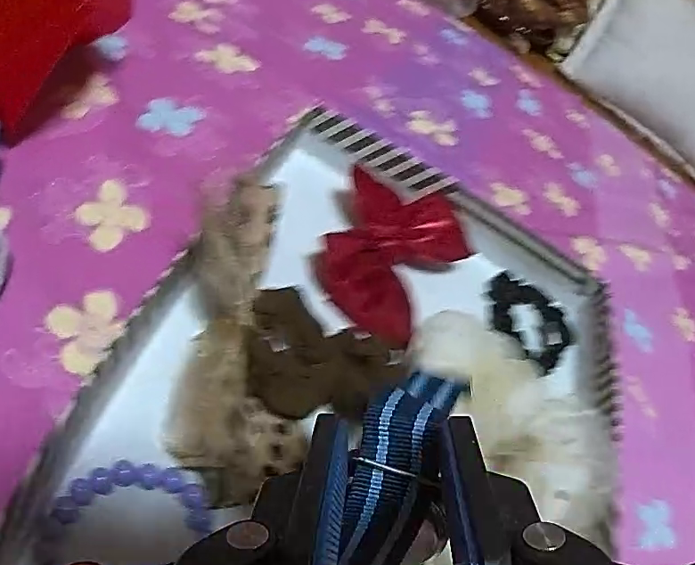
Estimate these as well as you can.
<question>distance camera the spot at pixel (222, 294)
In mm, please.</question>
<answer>214</answer>
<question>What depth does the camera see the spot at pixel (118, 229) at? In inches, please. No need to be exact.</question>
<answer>10</answer>
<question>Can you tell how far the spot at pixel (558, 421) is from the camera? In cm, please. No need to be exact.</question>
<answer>24</answer>
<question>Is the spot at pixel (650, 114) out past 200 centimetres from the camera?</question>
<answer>No.</answer>
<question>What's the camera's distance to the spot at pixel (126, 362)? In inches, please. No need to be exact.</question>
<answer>8</answer>
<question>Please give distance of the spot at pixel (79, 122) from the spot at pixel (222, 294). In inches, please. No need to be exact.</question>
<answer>6</answer>
